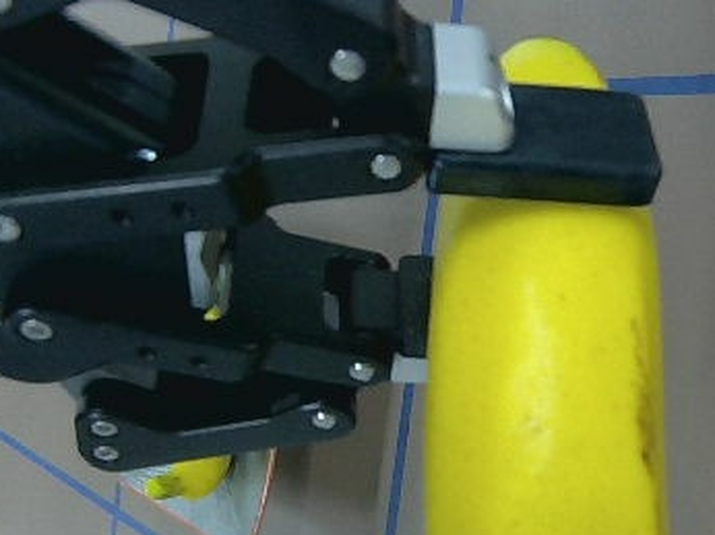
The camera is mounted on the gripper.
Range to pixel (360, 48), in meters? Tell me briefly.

The distance between the lens and pixel (360, 48) is 0.156 m.

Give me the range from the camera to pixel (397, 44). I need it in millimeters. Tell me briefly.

The distance between the lens and pixel (397, 44) is 158 mm.

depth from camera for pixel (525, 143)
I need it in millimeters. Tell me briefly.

From the lens, pixel (525, 143) is about 174 mm away.

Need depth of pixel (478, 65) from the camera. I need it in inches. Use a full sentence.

From where the picture was taken, pixel (478, 65) is about 6.6 in away.

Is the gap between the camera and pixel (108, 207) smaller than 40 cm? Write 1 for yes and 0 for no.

1

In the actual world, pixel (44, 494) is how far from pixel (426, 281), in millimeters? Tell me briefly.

Straight-line distance, pixel (44, 494) to pixel (426, 281): 981 mm.

